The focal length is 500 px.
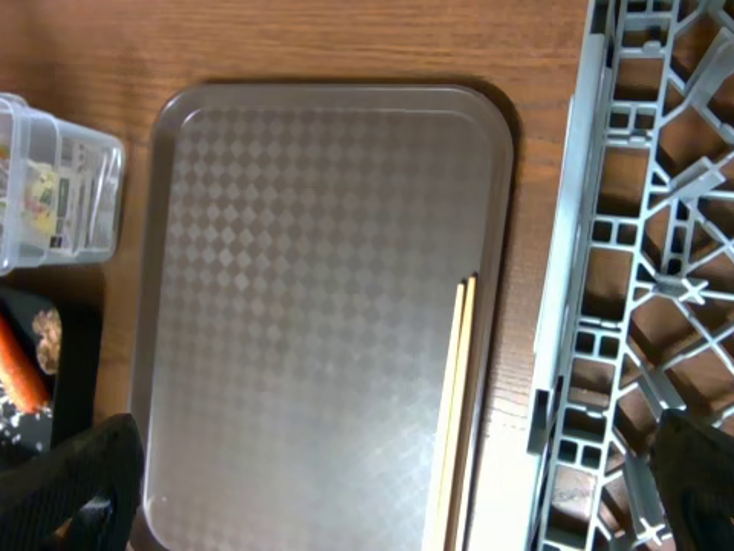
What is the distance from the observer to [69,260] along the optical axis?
42.9cm

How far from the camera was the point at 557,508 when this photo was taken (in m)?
0.307

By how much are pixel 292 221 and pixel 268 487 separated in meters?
0.210

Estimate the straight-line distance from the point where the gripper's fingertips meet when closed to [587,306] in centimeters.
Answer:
23.9

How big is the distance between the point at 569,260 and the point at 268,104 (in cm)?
27.3

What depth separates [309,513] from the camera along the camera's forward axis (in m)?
0.383

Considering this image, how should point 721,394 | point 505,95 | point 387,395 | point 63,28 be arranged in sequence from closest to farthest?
point 721,394, point 505,95, point 387,395, point 63,28

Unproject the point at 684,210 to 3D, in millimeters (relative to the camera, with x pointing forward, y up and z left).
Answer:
(268, 37, -180)

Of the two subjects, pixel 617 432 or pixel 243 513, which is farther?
pixel 243 513

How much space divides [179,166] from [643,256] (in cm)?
36.2

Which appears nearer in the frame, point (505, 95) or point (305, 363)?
point (505, 95)

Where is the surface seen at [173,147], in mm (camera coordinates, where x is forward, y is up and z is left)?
(433, 109, 164)

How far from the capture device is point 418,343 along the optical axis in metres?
0.345

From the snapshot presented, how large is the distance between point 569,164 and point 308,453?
11.19 inches

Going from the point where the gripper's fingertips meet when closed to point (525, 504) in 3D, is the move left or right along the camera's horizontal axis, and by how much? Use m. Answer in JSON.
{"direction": "right", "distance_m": 0.067}

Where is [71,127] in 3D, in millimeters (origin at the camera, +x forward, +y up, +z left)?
(408, 118, 234)

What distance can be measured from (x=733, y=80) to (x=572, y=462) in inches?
9.40

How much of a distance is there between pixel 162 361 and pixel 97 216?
0.136 m

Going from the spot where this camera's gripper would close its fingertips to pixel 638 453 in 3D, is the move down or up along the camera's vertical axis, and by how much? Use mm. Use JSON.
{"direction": "down", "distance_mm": 73}

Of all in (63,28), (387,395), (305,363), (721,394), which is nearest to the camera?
(721,394)

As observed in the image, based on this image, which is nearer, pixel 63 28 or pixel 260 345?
pixel 260 345

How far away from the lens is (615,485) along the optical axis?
290mm

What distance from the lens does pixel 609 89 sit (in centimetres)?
26.9

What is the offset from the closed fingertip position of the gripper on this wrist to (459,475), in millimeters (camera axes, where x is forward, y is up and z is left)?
(235, -100, -56)

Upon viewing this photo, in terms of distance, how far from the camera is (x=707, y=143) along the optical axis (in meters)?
0.267

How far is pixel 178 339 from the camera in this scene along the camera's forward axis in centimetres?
43.3

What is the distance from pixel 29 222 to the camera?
385 mm
